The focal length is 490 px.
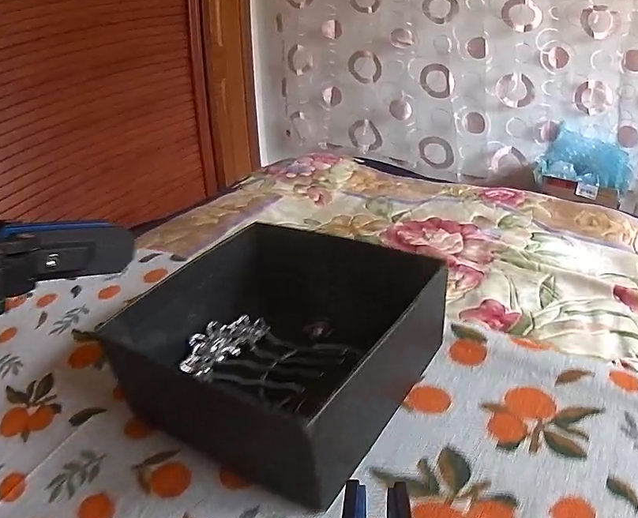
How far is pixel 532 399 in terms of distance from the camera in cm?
22.3

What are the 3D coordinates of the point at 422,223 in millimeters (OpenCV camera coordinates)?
(243, -90, 1146)

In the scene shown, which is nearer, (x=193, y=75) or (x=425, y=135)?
(x=193, y=75)

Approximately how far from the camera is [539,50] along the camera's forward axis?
163.2 cm

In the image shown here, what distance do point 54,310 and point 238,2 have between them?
6.885ft

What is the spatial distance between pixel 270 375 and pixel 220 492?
7.5cm

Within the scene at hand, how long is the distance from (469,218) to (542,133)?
908 millimetres

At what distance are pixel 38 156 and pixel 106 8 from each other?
377 millimetres

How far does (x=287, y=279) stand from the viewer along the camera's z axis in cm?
29.4

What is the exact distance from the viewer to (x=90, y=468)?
20.9cm

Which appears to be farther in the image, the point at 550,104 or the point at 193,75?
the point at 550,104

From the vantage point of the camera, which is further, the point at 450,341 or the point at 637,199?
the point at 637,199

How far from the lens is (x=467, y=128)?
190.5cm

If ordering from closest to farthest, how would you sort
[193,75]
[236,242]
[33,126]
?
[236,242] < [33,126] < [193,75]

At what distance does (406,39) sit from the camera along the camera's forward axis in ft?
6.112

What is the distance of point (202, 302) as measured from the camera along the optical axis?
272 millimetres

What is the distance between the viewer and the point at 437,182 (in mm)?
1369

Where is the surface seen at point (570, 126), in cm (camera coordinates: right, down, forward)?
(95.8, -57.6, 170.8)

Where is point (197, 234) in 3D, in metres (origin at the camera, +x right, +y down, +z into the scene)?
(-0.263, -0.059, 1.038)

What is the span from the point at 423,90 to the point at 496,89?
299 millimetres

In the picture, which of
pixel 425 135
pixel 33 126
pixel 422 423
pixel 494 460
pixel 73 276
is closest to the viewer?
pixel 73 276

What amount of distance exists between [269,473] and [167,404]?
57 millimetres

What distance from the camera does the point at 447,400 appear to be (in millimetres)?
229
